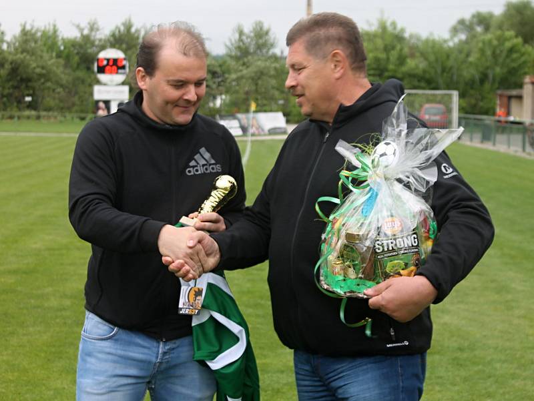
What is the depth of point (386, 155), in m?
3.006
